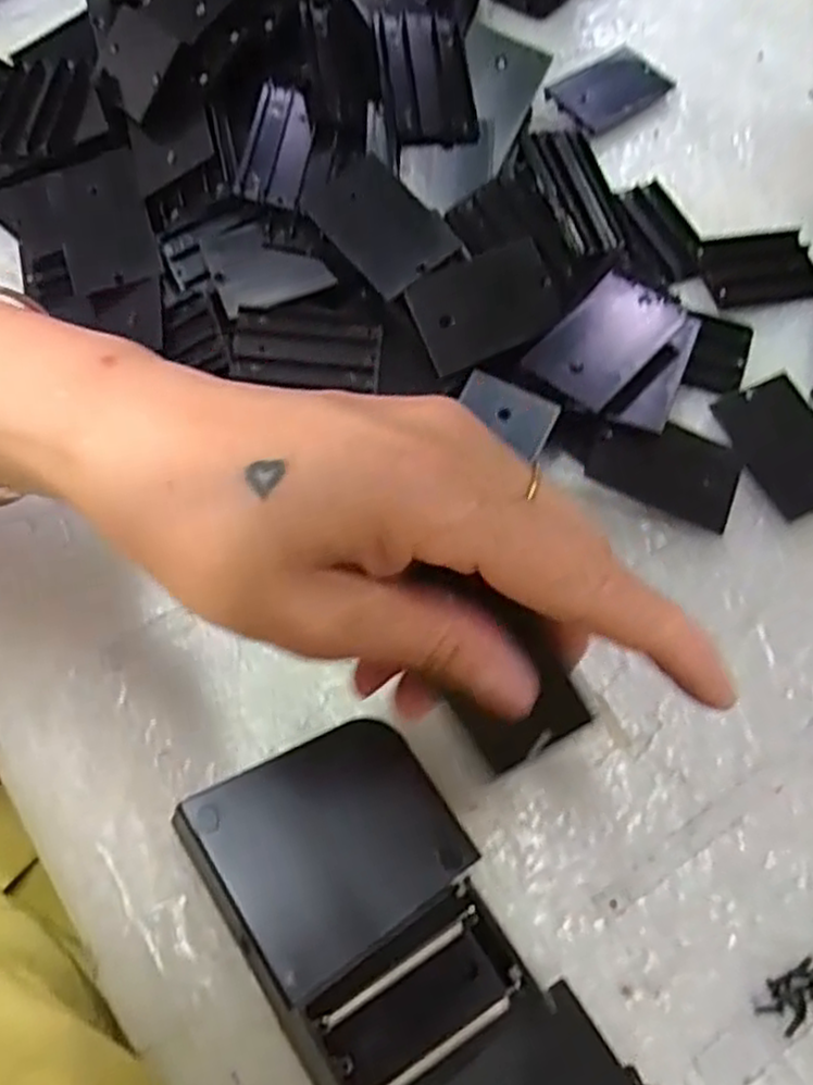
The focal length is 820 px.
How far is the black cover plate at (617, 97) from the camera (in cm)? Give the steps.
Edges: (545, 96), (674, 86)
Actual size ≈ 6.2 cm
Size in pixels = √((674 − 545)² + (96 − 86)²) = 129 px
Distance = focal length × actual size ÷ size in pixels = 820 × 6.2 ÷ 129 = 39.4 cm
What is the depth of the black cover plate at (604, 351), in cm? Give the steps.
Edges: (655, 291), (557, 391)
Actual size ≈ 5.2 cm
Size in pixels = √((655 − 557)² + (391 − 291)²) = 140 px
Distance = focal length × actual size ÷ size in pixels = 820 × 5.2 ÷ 140 = 30.5 cm
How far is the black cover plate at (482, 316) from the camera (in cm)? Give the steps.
Edges: (419, 335), (550, 276)
Actual size ≈ 5.4 cm
Size in pixels = √((550 − 419)² + (335 − 276)²) = 144 px
Distance = focal length × actual size ÷ size in pixels = 820 × 5.4 ÷ 144 = 30.8 cm
